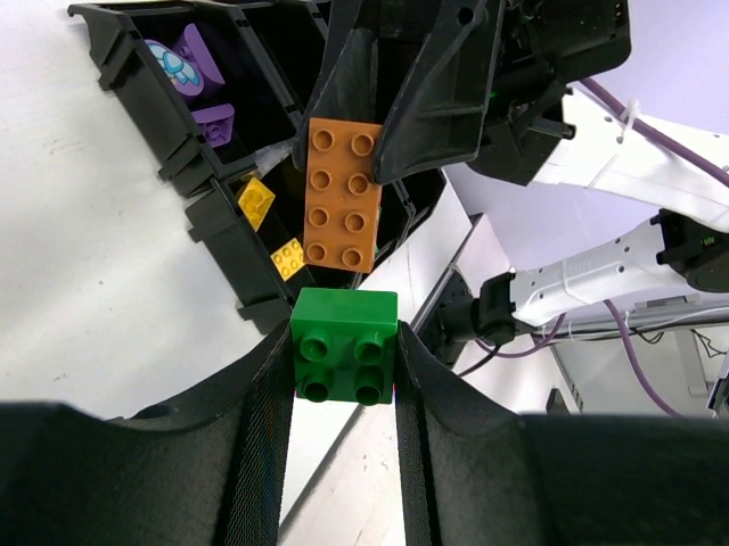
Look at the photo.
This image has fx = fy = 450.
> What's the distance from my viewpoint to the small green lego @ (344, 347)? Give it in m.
I'd say 0.130 m.
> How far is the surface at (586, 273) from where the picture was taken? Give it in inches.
It's 19.6 in away.
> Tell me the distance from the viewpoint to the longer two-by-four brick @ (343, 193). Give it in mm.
I'd estimate 186 mm.
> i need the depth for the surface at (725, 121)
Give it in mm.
Looks like 618 mm.
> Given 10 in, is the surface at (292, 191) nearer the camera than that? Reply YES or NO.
NO
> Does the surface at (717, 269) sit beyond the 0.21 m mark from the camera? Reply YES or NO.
YES
